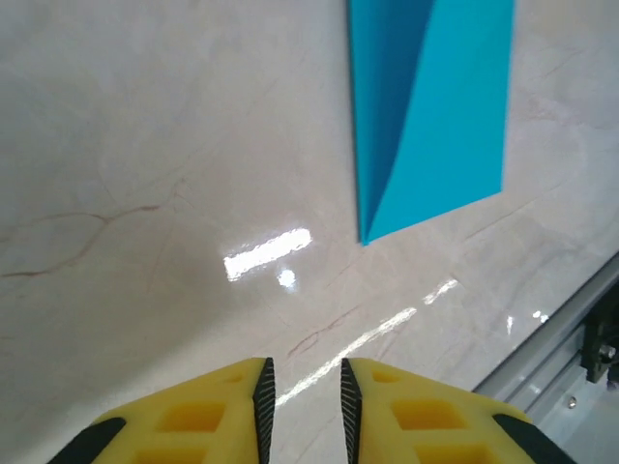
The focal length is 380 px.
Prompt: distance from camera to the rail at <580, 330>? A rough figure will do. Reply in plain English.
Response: The distance between the camera and the rail at <580, 330> comes out to 299 millimeters.

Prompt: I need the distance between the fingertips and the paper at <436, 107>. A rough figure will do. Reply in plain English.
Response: Distance from the claw tips to the paper at <436, 107> is estimated at 108 millimeters.

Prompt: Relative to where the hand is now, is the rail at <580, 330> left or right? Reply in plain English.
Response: From the hand's current position, the rail at <580, 330> is to the right.

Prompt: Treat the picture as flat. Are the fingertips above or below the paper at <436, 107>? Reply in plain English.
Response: In the picture, the fingertips are below the paper at <436, 107>.

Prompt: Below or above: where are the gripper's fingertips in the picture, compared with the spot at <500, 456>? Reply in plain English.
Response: The gripper's fingertips appear above the spot at <500, 456> in the picture.

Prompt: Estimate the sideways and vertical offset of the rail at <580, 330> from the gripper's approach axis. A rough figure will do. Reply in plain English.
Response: The sideways and vertical offset from the gripper's axis to the rail at <580, 330> is 220 millimeters right and 128 millimeters down.

